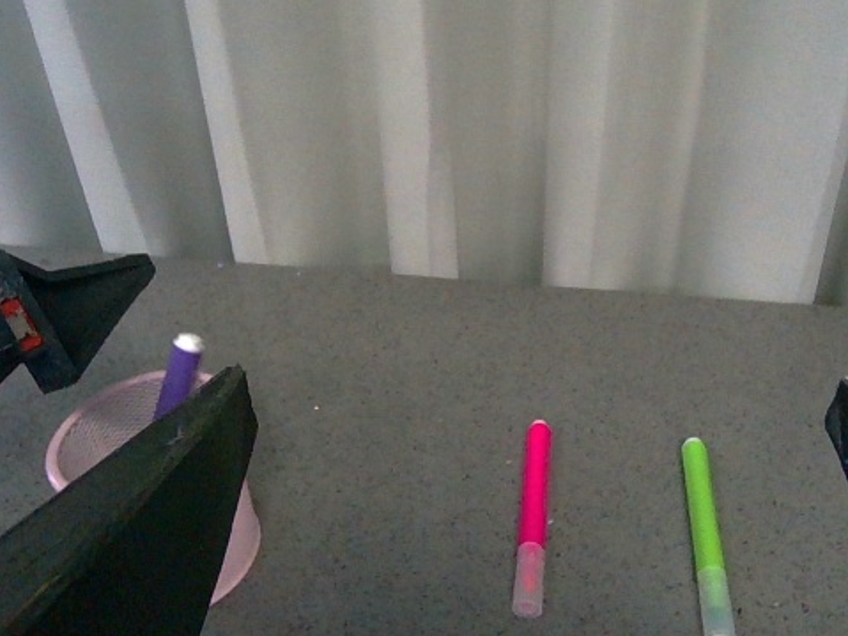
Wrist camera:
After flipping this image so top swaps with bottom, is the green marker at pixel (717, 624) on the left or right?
right
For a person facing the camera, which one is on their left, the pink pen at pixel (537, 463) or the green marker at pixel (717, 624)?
the green marker
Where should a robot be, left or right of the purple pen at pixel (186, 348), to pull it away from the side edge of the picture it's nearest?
right
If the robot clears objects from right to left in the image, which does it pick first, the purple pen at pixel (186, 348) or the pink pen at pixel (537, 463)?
the pink pen
